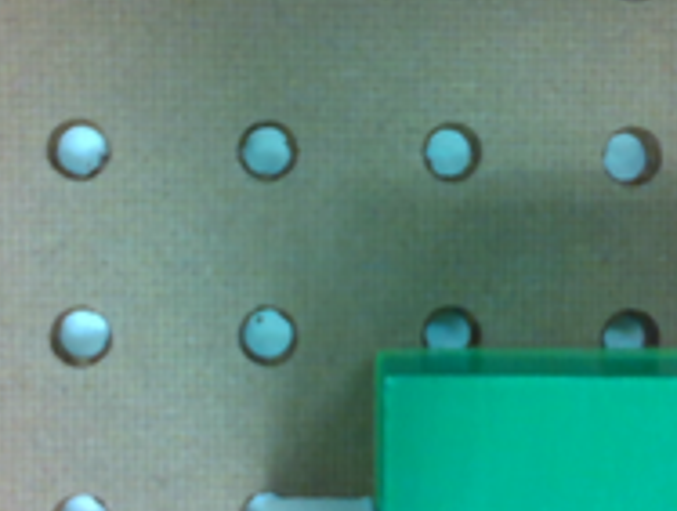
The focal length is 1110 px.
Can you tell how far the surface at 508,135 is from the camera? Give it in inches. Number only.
6.0
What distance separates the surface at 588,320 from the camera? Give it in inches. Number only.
6.0
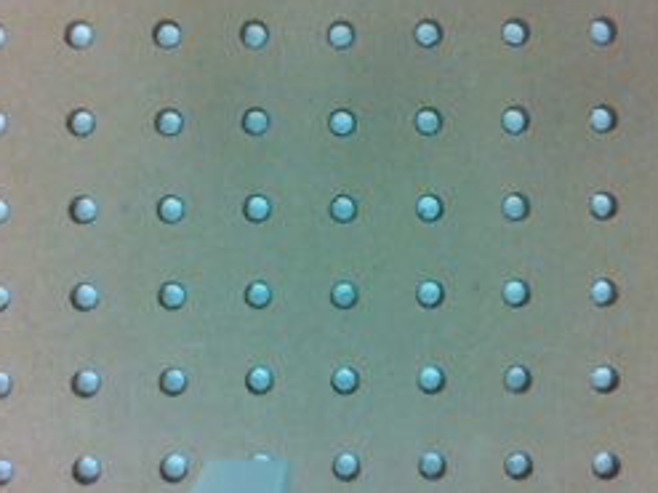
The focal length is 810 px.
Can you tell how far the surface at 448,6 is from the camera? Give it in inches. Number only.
9.5
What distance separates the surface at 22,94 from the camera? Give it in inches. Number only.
9.5
